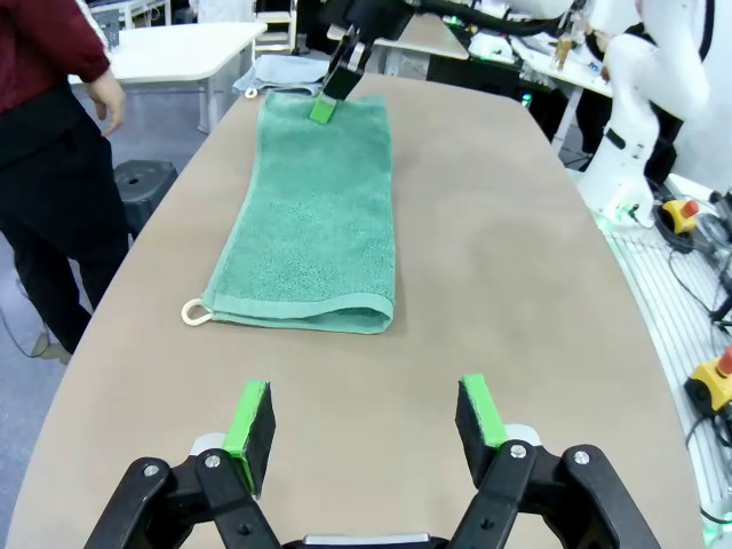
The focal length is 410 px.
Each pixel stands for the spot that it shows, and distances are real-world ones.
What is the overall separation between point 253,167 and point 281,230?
0.148 m

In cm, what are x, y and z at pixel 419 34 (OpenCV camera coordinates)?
(25.8, -115.8, 169.7)

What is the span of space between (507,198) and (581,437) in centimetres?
35.3

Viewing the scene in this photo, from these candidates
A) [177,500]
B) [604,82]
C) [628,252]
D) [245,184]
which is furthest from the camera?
[604,82]

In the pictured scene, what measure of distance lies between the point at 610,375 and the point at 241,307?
0.370 metres

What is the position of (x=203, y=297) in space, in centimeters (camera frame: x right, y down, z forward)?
(-15.1, 1.5, 36.9)

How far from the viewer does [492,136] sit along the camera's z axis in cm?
70.0

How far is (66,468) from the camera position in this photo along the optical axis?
239 mm

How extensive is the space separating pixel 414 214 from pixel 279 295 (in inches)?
8.11

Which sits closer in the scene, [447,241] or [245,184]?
[447,241]

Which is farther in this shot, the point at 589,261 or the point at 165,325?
the point at 589,261

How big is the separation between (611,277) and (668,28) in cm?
49.0

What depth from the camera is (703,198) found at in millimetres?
938

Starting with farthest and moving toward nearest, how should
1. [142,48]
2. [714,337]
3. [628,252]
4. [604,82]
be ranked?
[604,82], [142,48], [628,252], [714,337]

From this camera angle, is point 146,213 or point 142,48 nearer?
point 142,48

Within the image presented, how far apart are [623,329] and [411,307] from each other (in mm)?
255

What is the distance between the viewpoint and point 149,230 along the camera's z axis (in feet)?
1.413

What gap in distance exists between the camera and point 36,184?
55.4cm

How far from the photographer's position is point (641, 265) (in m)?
0.733

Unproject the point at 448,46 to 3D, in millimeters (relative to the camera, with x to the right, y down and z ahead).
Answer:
(376, -1045, 1611)

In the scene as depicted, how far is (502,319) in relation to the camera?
40.0 centimetres

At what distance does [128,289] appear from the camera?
36.8cm

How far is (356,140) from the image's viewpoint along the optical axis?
499mm
